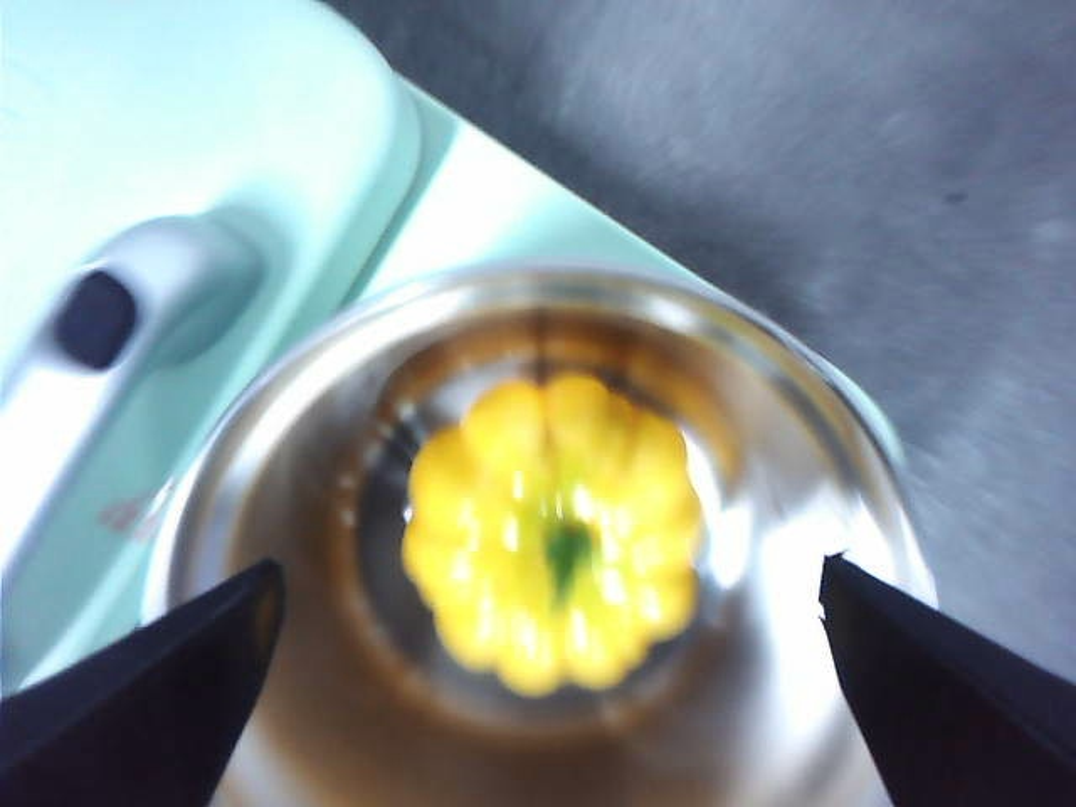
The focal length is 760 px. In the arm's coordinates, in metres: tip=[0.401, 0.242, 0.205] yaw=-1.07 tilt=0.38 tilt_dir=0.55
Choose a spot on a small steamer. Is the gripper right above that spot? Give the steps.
Small steamer: at (251, 486)
Where the gripper would land: (559, 526)
Gap right in the picture ≈ -0.063 m
Gap up in the picture ≈ 0.012 m
Picture right, in the arm's axes = (cos(yaw), sin(yaw)) = (cos(-1.07), sin(-1.07)) = (0.480, -0.877)
Picture up, in the arm's axes = (-sin(yaw), cos(yaw)) = (0.877, 0.480)
Move = gap right × picture right + gap up × picture up = -0.063 × (0.480, -0.877) + 0.012 × (0.877, 0.480) = (-0.020, 0.061) m
Target = tip + move = (0.401, 0.242) + (-0.020, 0.061) = (0.381, 0.303) m
Distance to move = √((-0.020)² + 0.061²) = 0.064 m
Lined up (within 0.02 m)? 0.064 ≥ 0.02, so no
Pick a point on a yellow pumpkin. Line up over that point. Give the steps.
Yellow pumpkin: at (552, 533)
Where the gripper would land: (559, 526)
Gap right in the picture ≈ -0.002 m
Gap up in the picture ≈ -0.002 m
Picture right, in the arm's axes = (cos(yaw), sin(yaw)) = (cos(-1.07), sin(-1.07)) = (0.480, -0.877)
Picture up, in the arm's axes = (-sin(yaw), cos(yaw)) = (0.877, 0.480)
Move = gap right × picture right + gap up × picture up = -0.002 × (0.480, -0.877) + (-0.002) × (0.877, 0.480) = (-0.003, 0.001) m
Target = tip + move = (0.401, 0.242) + (-0.003, 0.001) = (0.398, 0.243) m
Distance to move = √((-0.003)² + 0.001²) = 0.003 m
Lined up already (within 0.02 m)? 0.003 < 0.02, so yes
